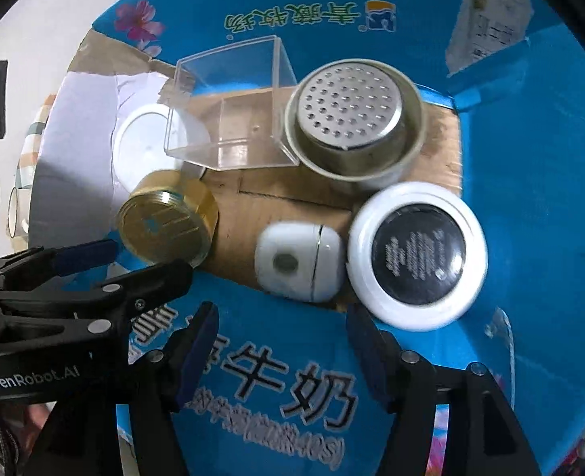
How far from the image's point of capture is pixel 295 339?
5.18 inches

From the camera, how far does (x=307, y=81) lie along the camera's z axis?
9.9 cm

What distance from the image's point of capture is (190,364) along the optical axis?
0.240ft

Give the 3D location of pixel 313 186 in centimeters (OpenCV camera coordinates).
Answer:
(1.4, -3.2, 15.6)

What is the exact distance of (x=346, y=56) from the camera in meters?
0.122

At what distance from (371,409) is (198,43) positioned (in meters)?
0.245

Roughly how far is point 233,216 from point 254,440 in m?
0.138

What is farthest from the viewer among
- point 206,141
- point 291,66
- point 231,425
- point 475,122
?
point 206,141

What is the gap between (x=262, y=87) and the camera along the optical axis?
15.9 cm

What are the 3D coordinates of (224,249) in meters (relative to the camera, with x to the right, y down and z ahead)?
(-0.048, 0.008, 0.171)

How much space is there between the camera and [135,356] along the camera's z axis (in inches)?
4.29

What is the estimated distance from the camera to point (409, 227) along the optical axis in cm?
10.7

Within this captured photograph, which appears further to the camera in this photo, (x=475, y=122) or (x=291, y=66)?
(x=291, y=66)

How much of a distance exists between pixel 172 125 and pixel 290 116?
0.077 metres

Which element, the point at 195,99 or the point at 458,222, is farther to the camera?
the point at 195,99

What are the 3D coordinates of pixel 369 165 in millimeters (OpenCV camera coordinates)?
(31, -29, 95)

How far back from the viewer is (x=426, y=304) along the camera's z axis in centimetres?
10.1

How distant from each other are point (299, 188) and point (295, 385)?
116 millimetres

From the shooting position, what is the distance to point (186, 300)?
0.151 m

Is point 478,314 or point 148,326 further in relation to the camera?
point 148,326

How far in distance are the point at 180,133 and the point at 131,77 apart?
9.7 cm

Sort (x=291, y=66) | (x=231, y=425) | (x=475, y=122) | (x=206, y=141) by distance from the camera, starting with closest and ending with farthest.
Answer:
(x=231, y=425)
(x=475, y=122)
(x=291, y=66)
(x=206, y=141)

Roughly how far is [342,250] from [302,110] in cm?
7.4
